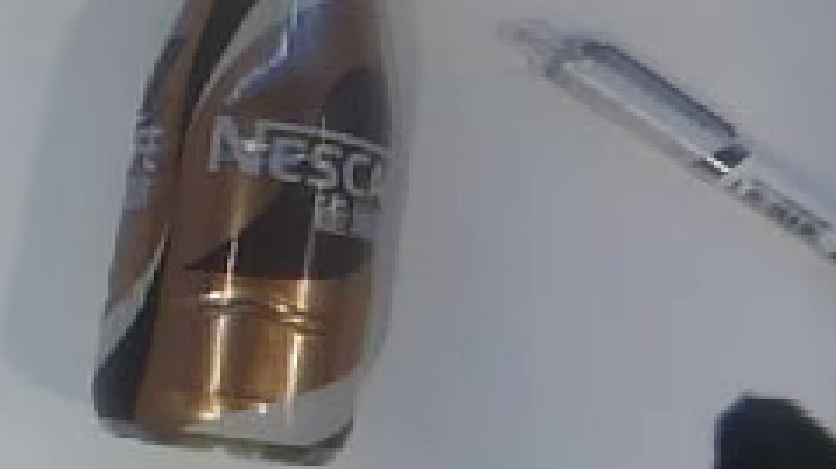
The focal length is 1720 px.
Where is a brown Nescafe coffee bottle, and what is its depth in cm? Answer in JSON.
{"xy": [239, 320], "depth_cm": 35.2}
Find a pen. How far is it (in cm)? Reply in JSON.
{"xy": [634, 96], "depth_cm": 42.0}
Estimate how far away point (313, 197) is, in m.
0.359
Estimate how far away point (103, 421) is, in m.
0.365
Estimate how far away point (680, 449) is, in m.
0.419
